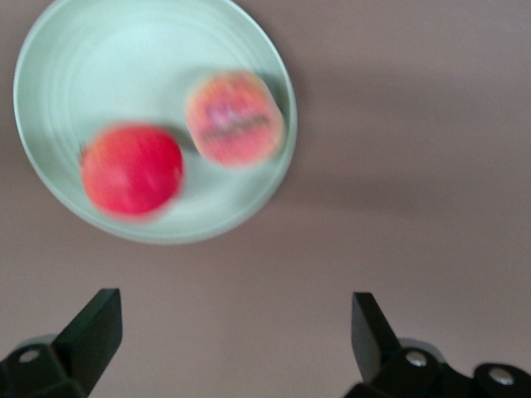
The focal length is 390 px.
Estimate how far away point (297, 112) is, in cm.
35.1
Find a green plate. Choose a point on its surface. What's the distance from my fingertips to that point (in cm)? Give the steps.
Where the fingertips would meet: at (240, 299), depth ~ 16.4 cm
Green plate: at (118, 51), depth ~ 32.3 cm
Ahead = object depth - fingertip depth = 32.3 - 16.4 = 15.9 cm
Right of the fingertips ~ -11.2 cm
Down from the fingertips ~ -14.7 cm
Straight-line distance = sqrt(ahead**2 + right**2 + down**2) = sqrt(15.9**2 + (-11.2)**2 + (-14.7)**2) = 24.4 cm
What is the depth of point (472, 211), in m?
0.39
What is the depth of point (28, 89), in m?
0.32
